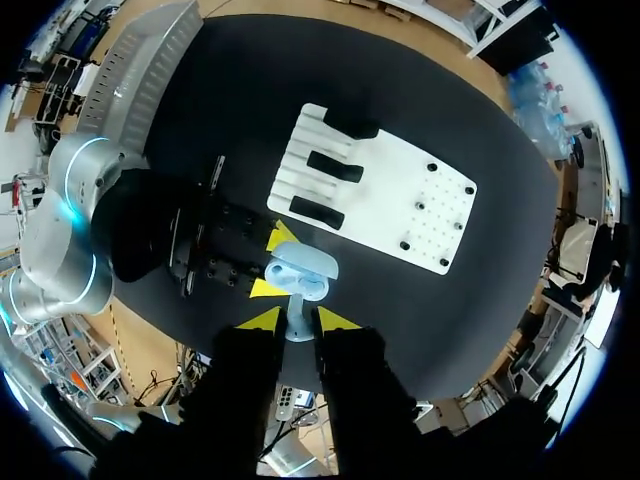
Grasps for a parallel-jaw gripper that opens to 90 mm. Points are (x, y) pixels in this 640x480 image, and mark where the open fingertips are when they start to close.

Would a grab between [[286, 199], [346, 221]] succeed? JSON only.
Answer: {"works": true}

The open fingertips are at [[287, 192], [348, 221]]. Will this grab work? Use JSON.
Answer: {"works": true}

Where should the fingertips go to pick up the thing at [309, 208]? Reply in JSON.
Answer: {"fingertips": [[310, 225], [322, 195]]}

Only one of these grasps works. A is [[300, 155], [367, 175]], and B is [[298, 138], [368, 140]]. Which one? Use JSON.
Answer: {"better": "A", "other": "misses"}

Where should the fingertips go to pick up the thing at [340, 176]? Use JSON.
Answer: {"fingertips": [[327, 183], [339, 153]]}

